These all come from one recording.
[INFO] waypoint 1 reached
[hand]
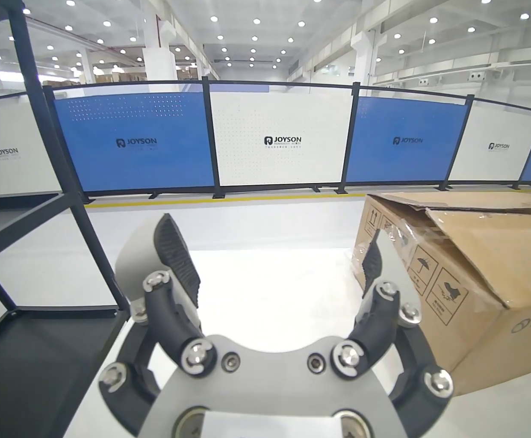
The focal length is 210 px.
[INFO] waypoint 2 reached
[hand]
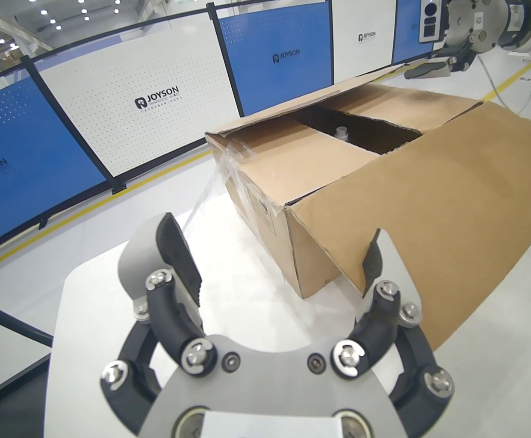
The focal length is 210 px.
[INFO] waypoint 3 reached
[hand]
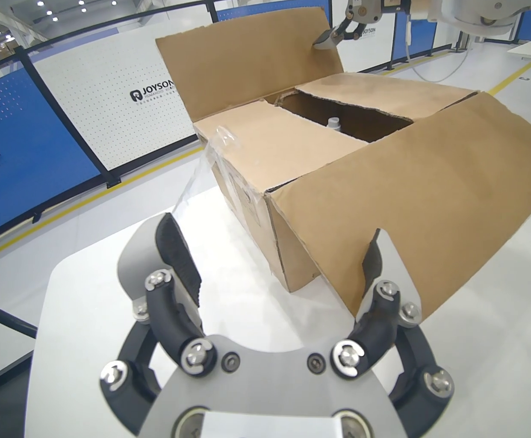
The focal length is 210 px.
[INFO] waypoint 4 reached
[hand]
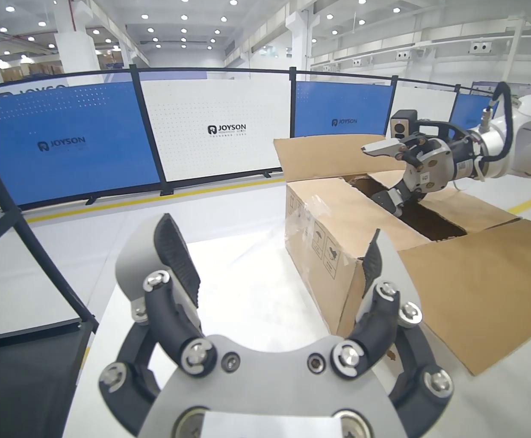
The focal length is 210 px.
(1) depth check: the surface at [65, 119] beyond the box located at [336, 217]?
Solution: Yes
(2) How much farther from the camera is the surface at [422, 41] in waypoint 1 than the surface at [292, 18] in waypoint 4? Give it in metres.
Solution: 0.80
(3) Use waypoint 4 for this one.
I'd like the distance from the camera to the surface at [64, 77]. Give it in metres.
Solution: 1.56
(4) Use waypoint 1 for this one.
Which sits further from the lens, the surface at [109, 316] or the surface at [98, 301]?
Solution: surface at [98, 301]
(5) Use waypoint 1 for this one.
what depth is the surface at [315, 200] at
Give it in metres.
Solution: 2.31
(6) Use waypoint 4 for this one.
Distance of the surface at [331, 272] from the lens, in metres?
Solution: 0.27
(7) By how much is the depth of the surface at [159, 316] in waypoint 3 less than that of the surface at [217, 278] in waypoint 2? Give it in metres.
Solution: 0.24
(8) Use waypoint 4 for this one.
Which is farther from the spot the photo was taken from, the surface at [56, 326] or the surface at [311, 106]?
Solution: surface at [311, 106]
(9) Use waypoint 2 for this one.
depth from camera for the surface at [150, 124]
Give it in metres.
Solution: 1.92
